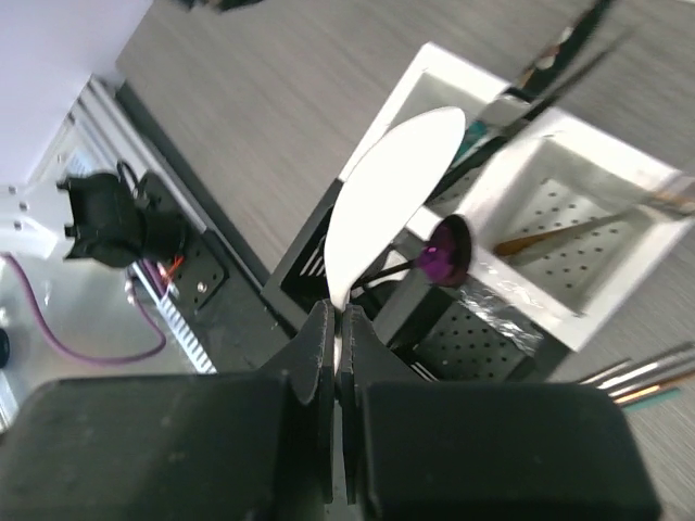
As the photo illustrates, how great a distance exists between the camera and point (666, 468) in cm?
31.5

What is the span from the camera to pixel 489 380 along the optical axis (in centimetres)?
35.2

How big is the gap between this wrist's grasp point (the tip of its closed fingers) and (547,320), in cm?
14.8

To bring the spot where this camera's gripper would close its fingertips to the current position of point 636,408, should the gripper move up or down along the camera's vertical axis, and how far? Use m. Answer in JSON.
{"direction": "down", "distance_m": 0.097}

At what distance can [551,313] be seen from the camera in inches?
9.43

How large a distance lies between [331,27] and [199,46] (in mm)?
198

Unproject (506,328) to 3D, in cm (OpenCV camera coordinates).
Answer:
(9.2, 4.0, 24.9)

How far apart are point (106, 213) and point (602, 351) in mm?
466

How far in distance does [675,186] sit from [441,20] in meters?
0.285

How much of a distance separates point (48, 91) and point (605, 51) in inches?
28.07

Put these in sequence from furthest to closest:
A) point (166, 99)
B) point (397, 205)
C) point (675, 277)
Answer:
point (166, 99)
point (675, 277)
point (397, 205)

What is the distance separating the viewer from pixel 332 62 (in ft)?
1.504

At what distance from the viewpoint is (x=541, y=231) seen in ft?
1.123

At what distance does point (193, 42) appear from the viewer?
0.553 m

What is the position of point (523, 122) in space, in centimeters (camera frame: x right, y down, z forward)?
(10.3, -8.1, 24.9)

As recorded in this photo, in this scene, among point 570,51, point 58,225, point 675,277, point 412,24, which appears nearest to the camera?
point 570,51

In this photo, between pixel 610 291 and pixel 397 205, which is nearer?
pixel 397 205

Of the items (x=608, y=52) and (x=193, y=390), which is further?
(x=608, y=52)

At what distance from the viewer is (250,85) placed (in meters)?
0.507

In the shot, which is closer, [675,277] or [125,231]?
[675,277]

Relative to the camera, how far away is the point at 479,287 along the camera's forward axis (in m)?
0.257

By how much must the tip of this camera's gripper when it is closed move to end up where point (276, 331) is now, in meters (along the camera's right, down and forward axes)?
(-0.078, 0.061, 0.323)

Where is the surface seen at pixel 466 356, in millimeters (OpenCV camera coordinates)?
(100, 82, 362)

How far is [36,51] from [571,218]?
69.6 centimetres

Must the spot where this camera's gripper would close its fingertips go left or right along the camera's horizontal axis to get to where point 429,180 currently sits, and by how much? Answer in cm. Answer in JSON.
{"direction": "right", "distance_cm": 2.5}

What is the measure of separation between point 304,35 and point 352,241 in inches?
17.15

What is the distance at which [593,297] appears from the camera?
23.2 cm
